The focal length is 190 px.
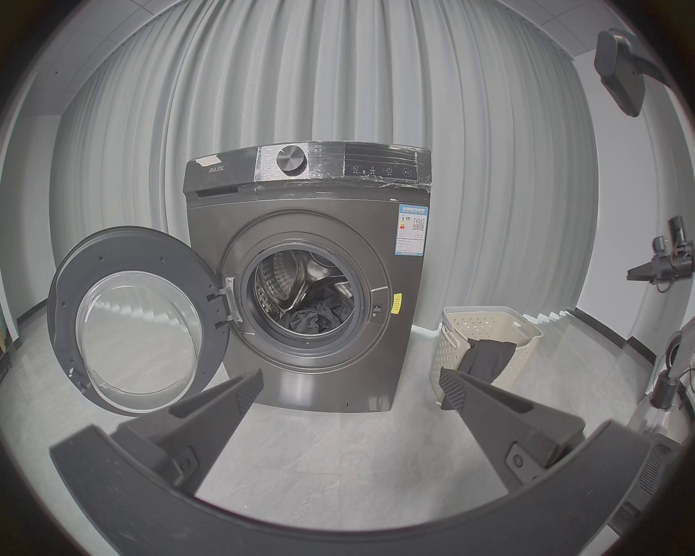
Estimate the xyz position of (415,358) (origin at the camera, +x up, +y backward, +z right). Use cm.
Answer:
(-43.4, -91.5, 36.3)

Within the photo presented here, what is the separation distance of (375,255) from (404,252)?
6.7 centimetres

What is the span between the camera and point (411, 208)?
0.379 m

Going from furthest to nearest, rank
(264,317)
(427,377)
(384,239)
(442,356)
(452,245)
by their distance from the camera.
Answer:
1. (452,245)
2. (427,377)
3. (442,356)
4. (264,317)
5. (384,239)

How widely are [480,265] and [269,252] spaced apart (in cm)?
117.6

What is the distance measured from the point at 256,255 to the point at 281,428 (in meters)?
0.607

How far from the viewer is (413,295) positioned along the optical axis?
447mm

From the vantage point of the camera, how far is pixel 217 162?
0.343 m

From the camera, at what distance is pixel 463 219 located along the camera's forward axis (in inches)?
37.30

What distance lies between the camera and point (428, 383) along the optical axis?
0.747m

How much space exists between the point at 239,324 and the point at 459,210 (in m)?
1.102

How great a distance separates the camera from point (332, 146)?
34.2 cm

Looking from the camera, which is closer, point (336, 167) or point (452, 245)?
point (336, 167)

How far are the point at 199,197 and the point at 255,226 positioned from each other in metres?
0.173

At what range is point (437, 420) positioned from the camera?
56.8 cm

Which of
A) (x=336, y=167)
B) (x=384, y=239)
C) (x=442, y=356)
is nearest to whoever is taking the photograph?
(x=336, y=167)

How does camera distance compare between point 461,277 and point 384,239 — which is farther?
point 461,277

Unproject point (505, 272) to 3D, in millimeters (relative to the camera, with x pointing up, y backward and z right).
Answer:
(27, -1035, 1071)

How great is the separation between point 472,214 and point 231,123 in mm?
1402

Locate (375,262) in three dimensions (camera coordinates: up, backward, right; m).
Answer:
(0.032, -0.428, 0.065)

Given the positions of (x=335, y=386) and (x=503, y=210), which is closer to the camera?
(x=335, y=386)

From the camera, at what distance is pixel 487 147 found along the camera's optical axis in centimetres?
74.9

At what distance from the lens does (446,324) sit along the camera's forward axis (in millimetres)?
631
